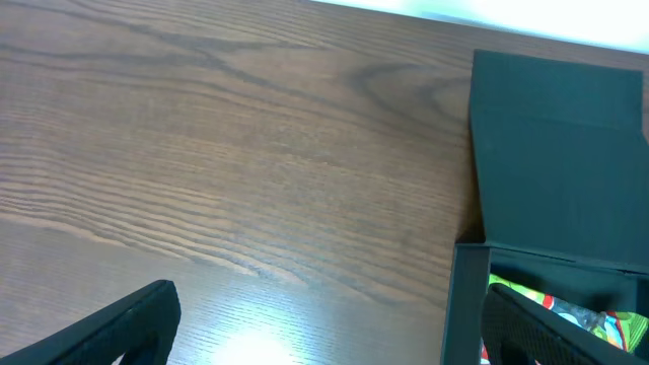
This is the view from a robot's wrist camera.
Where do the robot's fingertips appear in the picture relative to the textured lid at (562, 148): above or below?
The robot's fingertips appear below the textured lid at (562, 148) in the picture.
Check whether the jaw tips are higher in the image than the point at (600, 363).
Yes.
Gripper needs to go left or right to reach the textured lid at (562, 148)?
For the textured lid at (562, 148), it's right.
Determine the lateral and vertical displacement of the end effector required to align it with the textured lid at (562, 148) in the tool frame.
Move 0.262m right and 0.053m down.
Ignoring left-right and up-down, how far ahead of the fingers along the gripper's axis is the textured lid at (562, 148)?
About 0.273m, forward only.
